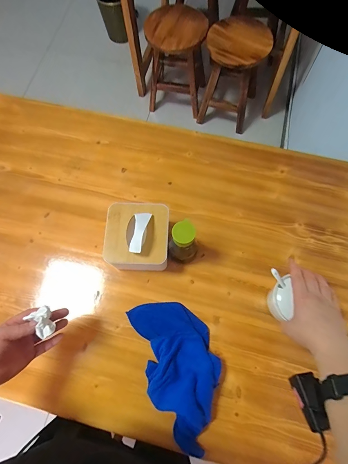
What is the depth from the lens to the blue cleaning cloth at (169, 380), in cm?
52.7
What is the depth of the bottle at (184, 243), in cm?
55.3
